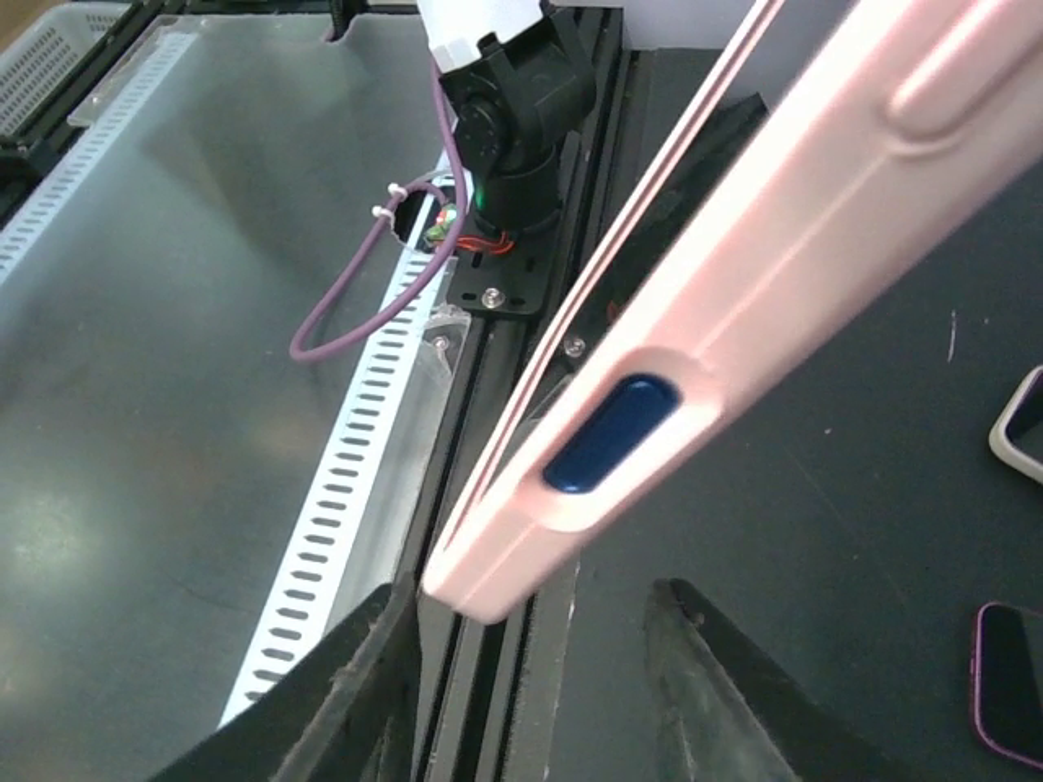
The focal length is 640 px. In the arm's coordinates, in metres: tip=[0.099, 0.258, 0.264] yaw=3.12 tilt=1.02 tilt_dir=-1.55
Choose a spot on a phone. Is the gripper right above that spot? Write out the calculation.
Phone: pixel (1007, 634)
Where the gripper would land: (533, 615)
Offset right in the image ≈ 0.221 m
Offset up in the image ≈ 0.046 m (measured in the arm's xy plane; from this camera angle, the point appears below the landing spot)
Image right, in the arm's axes = (cos(yaw), sin(yaw)) = (cos(3.12), sin(3.12)) = (-1.000, 0.022)
Image up, in the arm's axes = (-sin(yaw), cos(yaw)) = (-0.022, -1.000)
Move = offset right × image right + offset up × image up = 0.221 × (-1.000, 0.022) + 0.046 × (-0.022, -1.000) = (-0.222, -0.041) m
Target = tip + move = (0.099, 0.258) + (-0.222, -0.041) = (-0.123, 0.217) m
Distance to move = √((-0.222)² + (-0.041)²) = 0.226 m
Lined up (within 0.02 m)? 0.226 ≥ 0.02, so no
